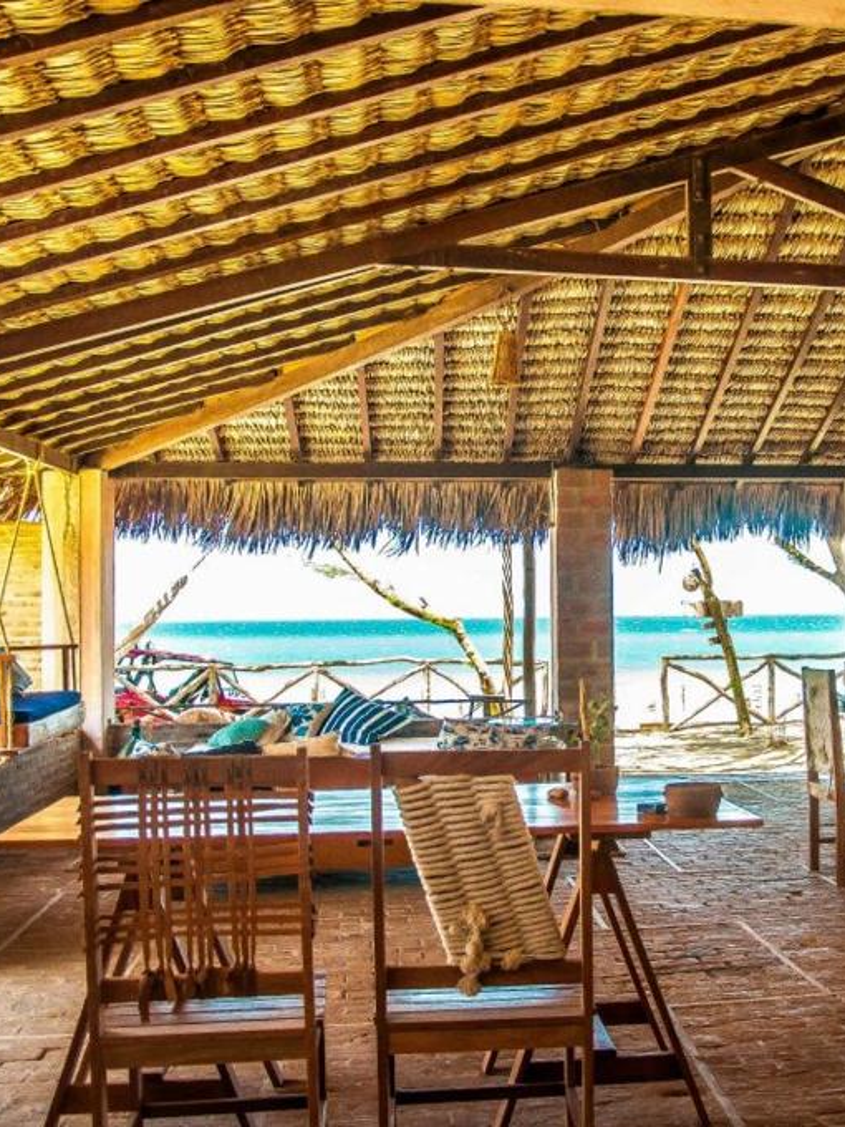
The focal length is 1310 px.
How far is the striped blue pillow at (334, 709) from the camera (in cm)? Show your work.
Opposite edges: (314, 734), (358, 691)
Physical size ≈ 36.0 cm
Size in the image = √((358 - 314)² + (734 - 691)²) = 62 px
Distance = focal length · physical size / size in the image = 1310 · 36.0 / 62 = 760.6 cm
